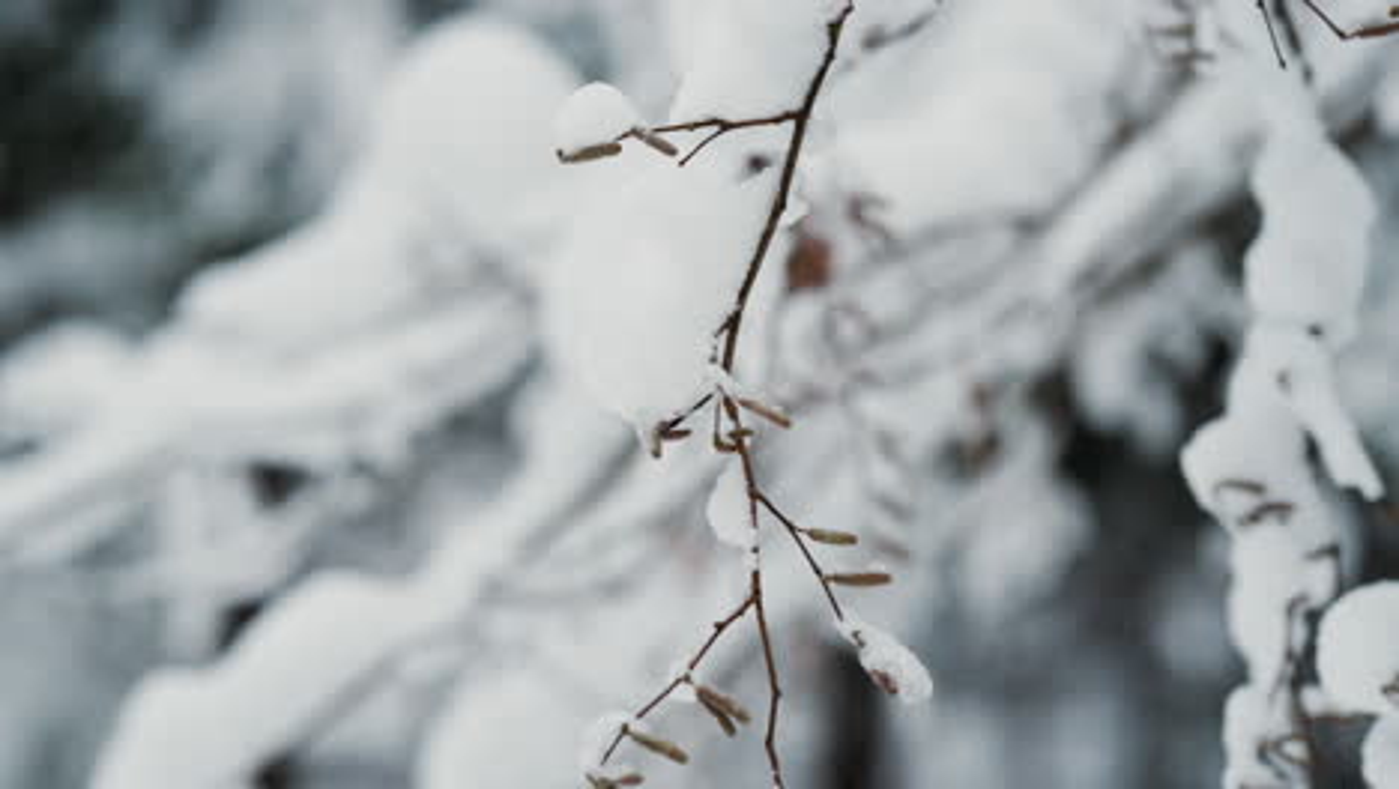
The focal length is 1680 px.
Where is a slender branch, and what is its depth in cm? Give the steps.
Location: (686, 673)
Opposite edges: (602, 760), (751, 596)
Apparent span = √((751 - 602)² + (760 - 596)²) = 222 px
Actual span ≈ 7.1 cm
Depth = focal length × actual span / apparent span = 1680 × 7.1 / 222 = 53.7 cm
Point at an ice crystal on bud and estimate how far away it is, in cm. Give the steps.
Location: (889, 661)
Opposite edges: (844, 620), (928, 697)
Apparent span = √((928 - 844)² + (697 - 620)²) = 114 px
Actual span ≈ 3.5 cm
Depth = focal length × actual span / apparent span = 1680 × 3.5 / 114 = 51.6 cm
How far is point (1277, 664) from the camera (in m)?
0.652
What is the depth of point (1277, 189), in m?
0.683
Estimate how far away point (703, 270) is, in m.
0.550
